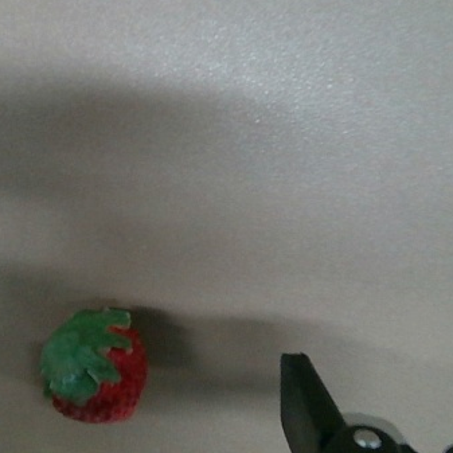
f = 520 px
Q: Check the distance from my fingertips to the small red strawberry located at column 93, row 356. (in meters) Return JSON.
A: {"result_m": 0.026}
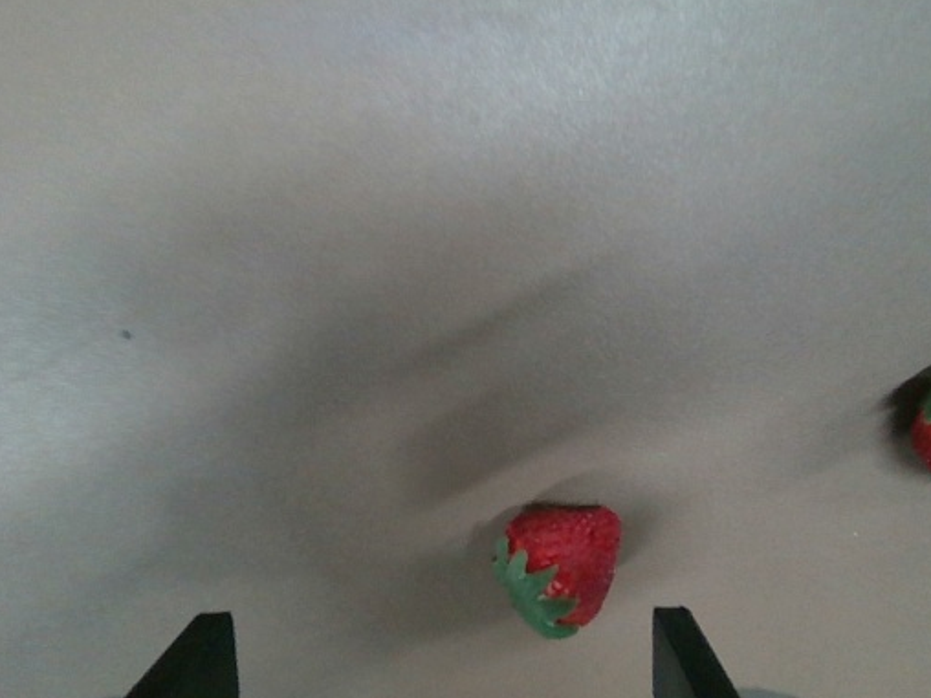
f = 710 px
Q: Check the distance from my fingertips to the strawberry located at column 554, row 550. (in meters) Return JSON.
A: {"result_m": 0.032}
